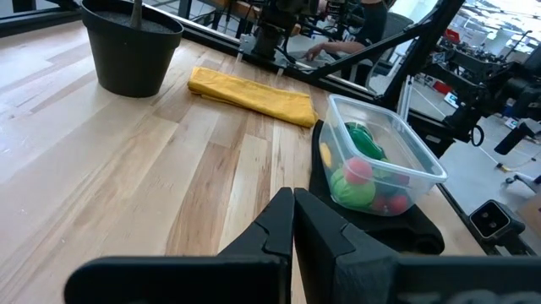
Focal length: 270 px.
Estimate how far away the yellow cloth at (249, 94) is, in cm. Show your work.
Actual span ≈ 23.2 cm
Endpoints: (190, 77), (315, 113)
Span in the image = √((315 - 190)² + (113 - 77)²) = 130 px
Distance from the camera = focal length × actual span / span in the image = 270 × 23.2 / 130 = 48.2 cm
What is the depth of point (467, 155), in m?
3.638
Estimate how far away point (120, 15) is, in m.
0.378
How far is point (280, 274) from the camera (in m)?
0.035
